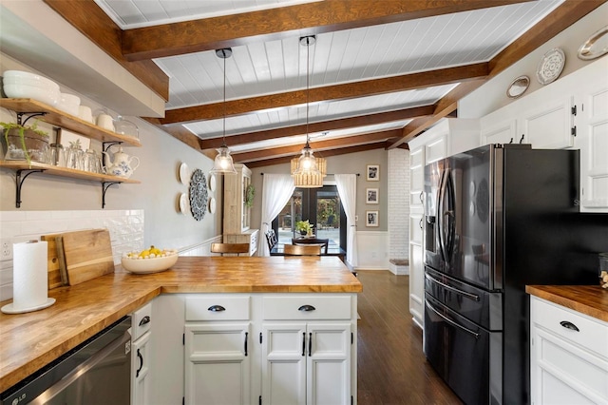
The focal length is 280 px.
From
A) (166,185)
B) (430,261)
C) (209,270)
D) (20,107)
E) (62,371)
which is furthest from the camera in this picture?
(166,185)

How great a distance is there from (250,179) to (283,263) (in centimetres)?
437

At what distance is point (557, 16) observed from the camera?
2088 mm

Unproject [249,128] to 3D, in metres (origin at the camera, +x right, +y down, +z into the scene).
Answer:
(-0.81, -1.09, 4.10)

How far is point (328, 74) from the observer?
269 centimetres

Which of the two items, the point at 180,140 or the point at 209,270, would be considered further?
the point at 180,140

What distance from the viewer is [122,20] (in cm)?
163

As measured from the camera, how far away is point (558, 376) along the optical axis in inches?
59.9

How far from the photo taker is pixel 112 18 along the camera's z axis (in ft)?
5.26

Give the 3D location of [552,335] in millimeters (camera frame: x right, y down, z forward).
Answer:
(1400, 747, 1568)

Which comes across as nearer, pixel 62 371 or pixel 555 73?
pixel 62 371

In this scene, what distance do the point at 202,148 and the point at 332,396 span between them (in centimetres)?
361

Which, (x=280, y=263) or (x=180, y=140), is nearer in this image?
(x=280, y=263)

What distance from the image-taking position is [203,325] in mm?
1672

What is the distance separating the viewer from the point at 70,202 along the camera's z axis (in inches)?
69.6

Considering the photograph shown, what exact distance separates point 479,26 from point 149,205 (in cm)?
329

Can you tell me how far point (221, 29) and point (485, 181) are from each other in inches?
75.1

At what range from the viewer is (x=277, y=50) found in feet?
7.03

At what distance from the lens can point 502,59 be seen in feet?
8.87

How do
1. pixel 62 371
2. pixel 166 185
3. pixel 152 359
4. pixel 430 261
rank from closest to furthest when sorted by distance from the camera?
1. pixel 62 371
2. pixel 152 359
3. pixel 430 261
4. pixel 166 185

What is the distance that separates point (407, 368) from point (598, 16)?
2965 mm

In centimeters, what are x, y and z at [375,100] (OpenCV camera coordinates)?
(95, -135, 368)

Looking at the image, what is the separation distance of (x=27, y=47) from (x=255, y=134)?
3041mm
